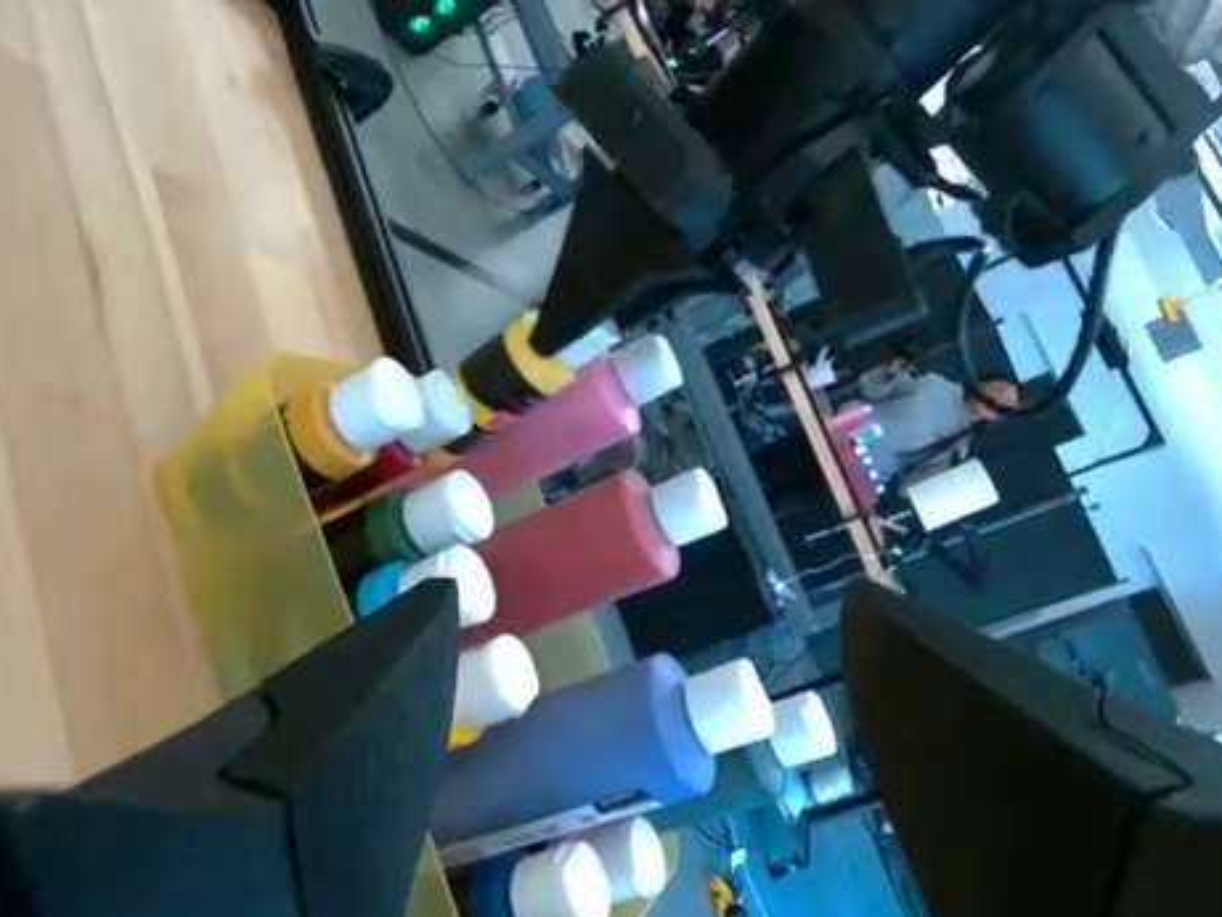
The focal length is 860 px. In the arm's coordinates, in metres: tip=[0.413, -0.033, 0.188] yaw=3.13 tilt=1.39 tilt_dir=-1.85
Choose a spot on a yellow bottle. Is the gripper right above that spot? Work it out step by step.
Yellow bottle: pixel (497, 685)
Where the gripper would land: left of the picture
Offset right in the picture ~ 0.101 m
Offset up in the picture ~ 0.100 m
Picture right, in the arm's axes = (cos(yaw), sin(yaw)) = (cos(3.13), sin(3.13)) = (-1.000, 0.012)
Picture up, in the arm's axes = (-sin(yaw), cos(yaw)) = (-0.012, -1.000)
Move = offset right * picture right + offset up * picture up = 0.101 * (-1.000, 0.012) + 0.100 * (-0.012, -1.000) = (-0.102, -0.099) m
Goal = tip + move = (0.413, -0.033) + (-0.102, -0.099) = (0.311, -0.132) m
Distance to move = sqrt((-0.102)**2 + (-0.099)**2) = 0.142 m
Lined up (within 0.02 m)? 0.142 >= 0.02, so no
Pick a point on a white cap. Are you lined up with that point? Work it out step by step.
White cap: pixel (727, 703)
Where the gripper would land: left of the picture
Offset right in the picture ~ 0.153 m
Offset up in the picture ~ 0.103 m
Picture right, in the arm's axes = (cos(yaw), sin(yaw)) = (cos(3.13), sin(3.13)) = (-1.000, 0.012)
Picture up, in the arm's axes = (-sin(yaw), cos(yaw)) = (-0.012, -1.000)
Move = offset right * picture right + offset up * picture up = 0.153 * (-1.000, 0.012) + 0.103 * (-0.012, -1.000) = (-0.154, -0.101) m
Goal = tip + move = (0.413, -0.033) + (-0.154, -0.101) = (0.259, -0.134) m
Distance to move = sqrt((-0.154)**2 + (-0.101)**2) = 0.184 m
Lined up (within 0.02 m)? 0.184 >= 0.02, so no
